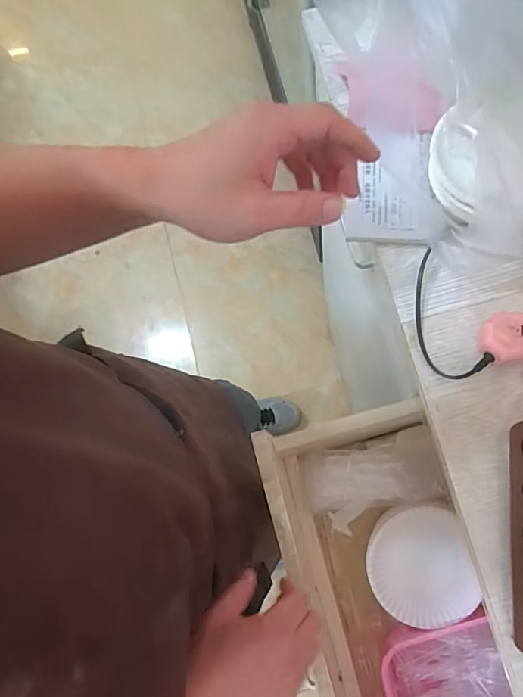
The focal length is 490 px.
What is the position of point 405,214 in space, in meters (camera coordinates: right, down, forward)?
(0.156, -0.135, 0.516)

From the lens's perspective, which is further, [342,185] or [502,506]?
[502,506]

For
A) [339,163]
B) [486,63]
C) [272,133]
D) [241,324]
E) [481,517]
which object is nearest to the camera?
[272,133]

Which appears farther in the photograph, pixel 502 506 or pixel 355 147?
pixel 502 506

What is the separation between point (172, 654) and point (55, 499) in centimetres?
12.0

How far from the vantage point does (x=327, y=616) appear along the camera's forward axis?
491 mm

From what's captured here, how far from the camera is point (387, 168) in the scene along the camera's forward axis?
0.528 metres

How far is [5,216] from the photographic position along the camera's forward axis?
35.6 centimetres

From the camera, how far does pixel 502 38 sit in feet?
1.565

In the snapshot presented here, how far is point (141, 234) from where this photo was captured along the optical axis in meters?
1.741

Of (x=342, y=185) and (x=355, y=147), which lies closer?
(x=355, y=147)

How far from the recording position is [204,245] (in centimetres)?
173.3

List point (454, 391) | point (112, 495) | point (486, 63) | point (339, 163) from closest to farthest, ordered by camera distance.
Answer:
1. point (112, 495)
2. point (339, 163)
3. point (454, 391)
4. point (486, 63)

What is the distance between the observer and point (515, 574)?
38.2 cm

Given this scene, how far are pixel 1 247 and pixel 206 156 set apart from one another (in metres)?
0.159

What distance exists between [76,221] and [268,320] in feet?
3.859

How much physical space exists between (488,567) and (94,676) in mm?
333

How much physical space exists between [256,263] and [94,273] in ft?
1.652

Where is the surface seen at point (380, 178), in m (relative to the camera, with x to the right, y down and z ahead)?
(0.131, -0.171, 0.527)

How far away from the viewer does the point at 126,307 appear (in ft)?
5.313

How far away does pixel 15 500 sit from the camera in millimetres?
220

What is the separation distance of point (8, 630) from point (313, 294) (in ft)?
4.527

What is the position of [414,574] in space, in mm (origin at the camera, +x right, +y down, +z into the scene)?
(173, 255, 494)
